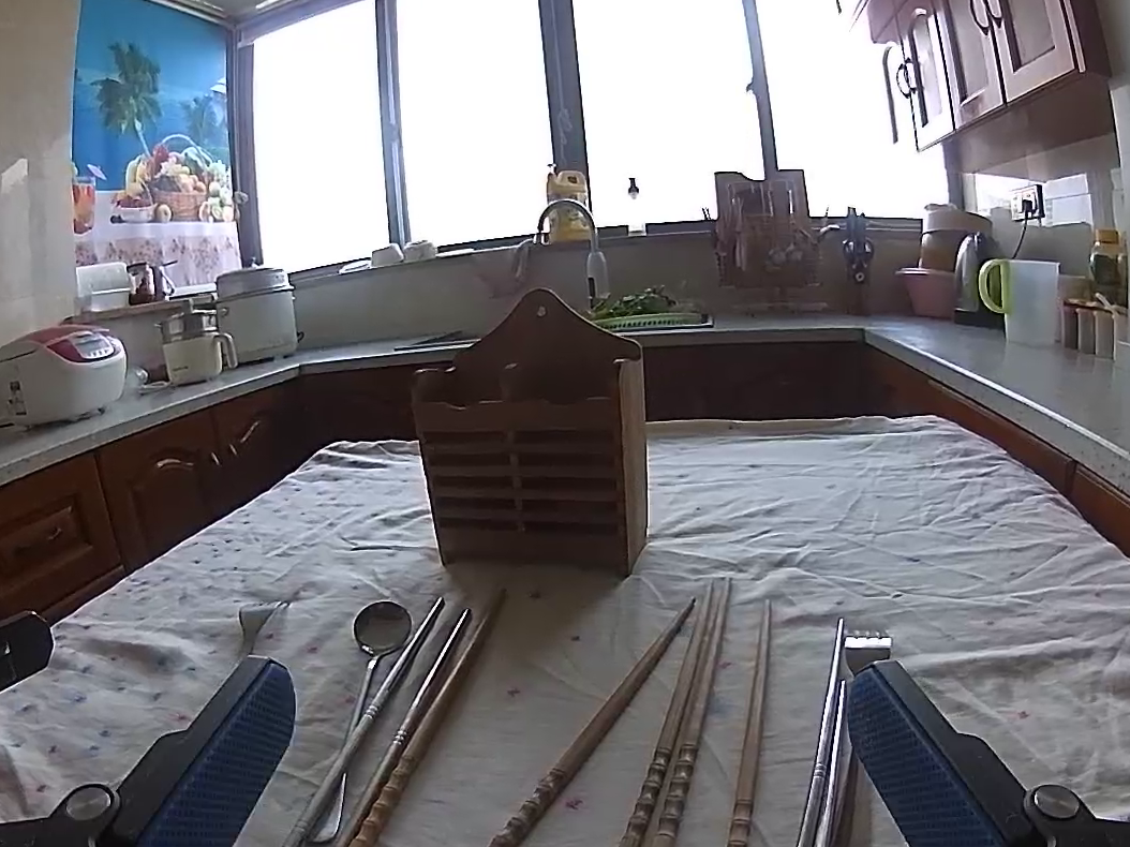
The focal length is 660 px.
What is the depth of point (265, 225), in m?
2.361
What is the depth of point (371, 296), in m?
2.162
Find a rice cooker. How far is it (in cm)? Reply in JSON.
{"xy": [70, 370], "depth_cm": 109.6}
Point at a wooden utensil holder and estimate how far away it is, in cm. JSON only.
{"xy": [534, 424], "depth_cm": 41.8}
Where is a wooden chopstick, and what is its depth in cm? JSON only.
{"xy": [522, 820], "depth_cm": 22.0}
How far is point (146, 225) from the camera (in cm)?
179.0
